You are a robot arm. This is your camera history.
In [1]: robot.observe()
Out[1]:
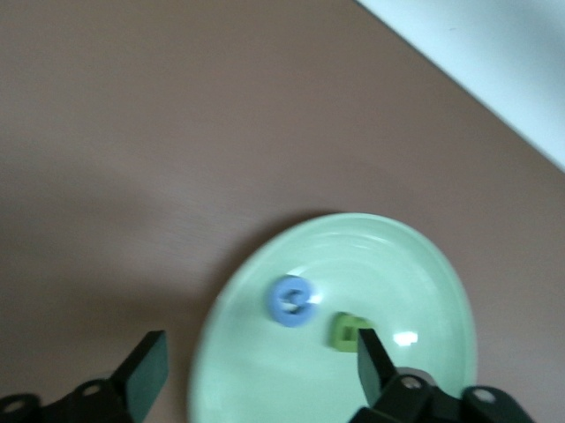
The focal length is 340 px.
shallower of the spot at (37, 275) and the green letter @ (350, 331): The spot at (37, 275).
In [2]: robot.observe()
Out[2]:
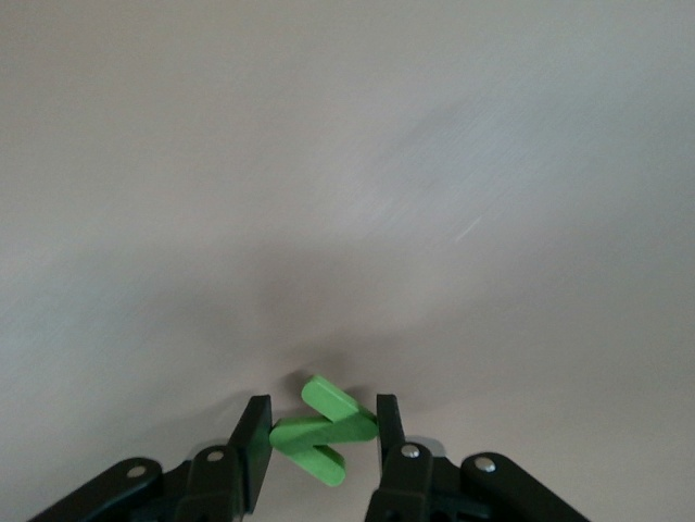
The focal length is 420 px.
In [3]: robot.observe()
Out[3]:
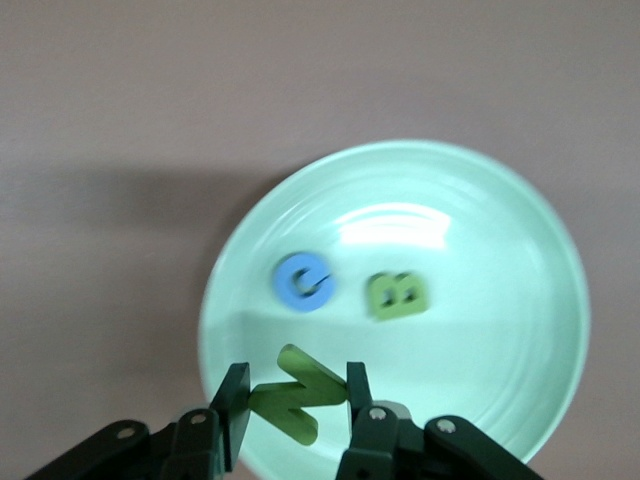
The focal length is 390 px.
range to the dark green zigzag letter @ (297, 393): 0.141 m.
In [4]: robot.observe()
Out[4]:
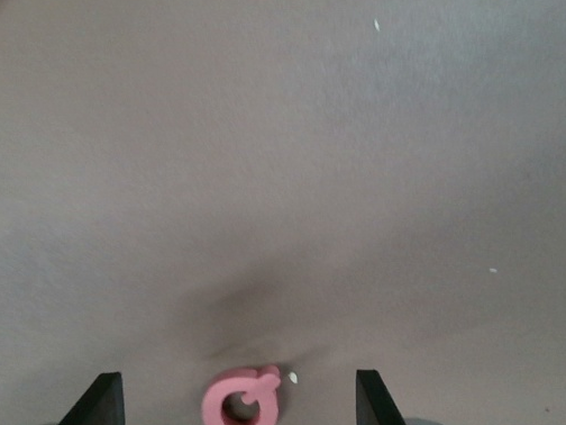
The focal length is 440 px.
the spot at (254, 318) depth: 0.186 m.
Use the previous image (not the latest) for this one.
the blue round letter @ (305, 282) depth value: 0.198 m.
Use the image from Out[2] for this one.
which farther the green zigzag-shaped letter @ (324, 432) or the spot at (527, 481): The green zigzag-shaped letter @ (324, 432).
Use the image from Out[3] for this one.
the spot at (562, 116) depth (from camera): 0.212 m.
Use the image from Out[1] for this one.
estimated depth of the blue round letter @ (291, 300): 0.208 m.
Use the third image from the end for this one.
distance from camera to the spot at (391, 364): 0.174 m.
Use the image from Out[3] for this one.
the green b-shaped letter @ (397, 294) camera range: 0.204 m.
